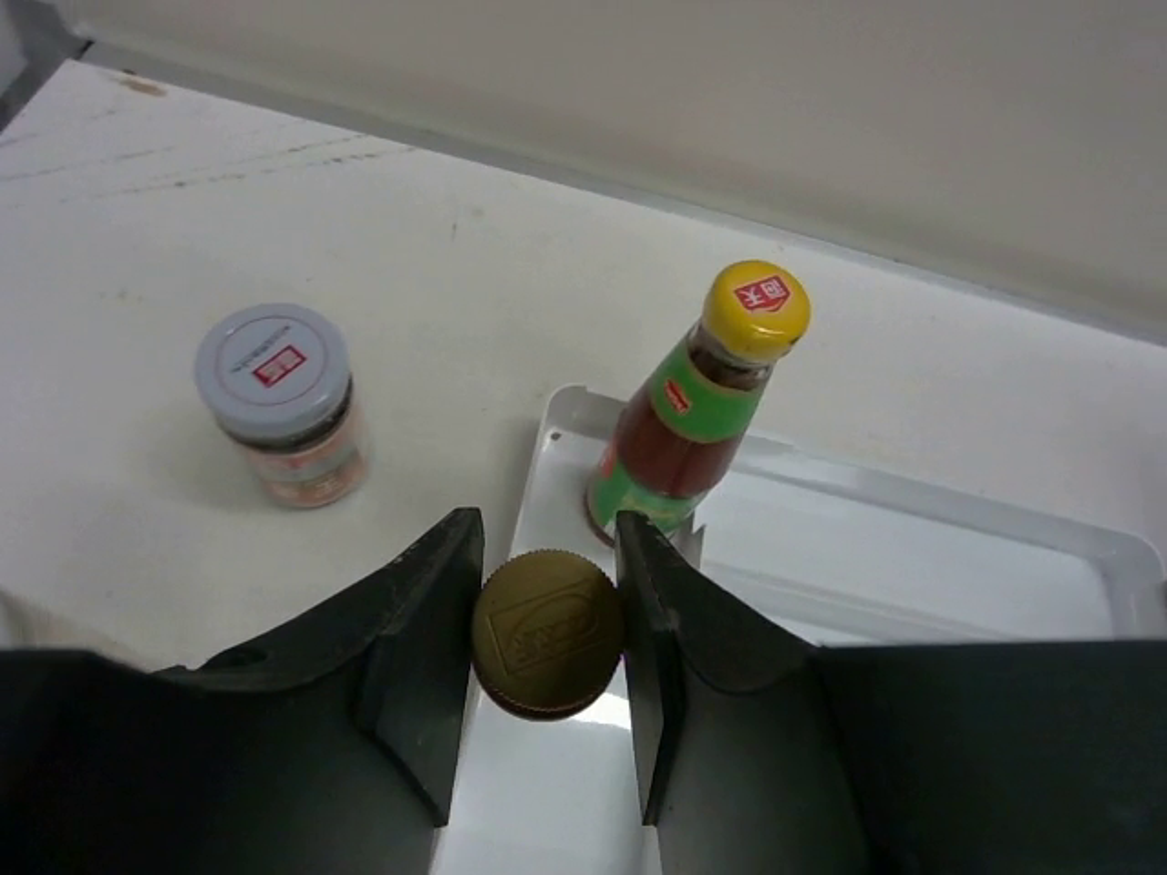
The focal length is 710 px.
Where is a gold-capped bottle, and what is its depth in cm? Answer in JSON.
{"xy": [544, 631], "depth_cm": 12.4}
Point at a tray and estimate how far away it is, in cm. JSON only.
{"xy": [912, 567], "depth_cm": 40.3}
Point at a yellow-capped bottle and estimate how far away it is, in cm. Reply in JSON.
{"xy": [691, 411], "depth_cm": 25.8}
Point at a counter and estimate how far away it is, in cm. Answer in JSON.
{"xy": [422, 274], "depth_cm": 44.6}
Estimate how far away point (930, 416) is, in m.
0.457
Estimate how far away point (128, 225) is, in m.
0.431
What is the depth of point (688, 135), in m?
0.488
